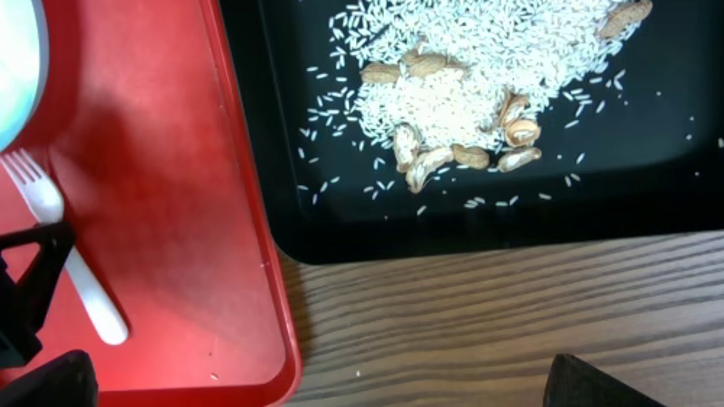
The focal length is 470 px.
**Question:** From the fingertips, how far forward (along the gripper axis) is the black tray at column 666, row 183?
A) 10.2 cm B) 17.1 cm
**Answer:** B) 17.1 cm

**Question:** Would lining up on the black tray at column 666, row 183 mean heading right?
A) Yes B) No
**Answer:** A) Yes

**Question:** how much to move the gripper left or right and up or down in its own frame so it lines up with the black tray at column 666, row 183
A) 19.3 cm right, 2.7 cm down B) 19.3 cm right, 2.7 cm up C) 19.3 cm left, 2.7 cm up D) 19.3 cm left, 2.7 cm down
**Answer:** A) 19.3 cm right, 2.7 cm down

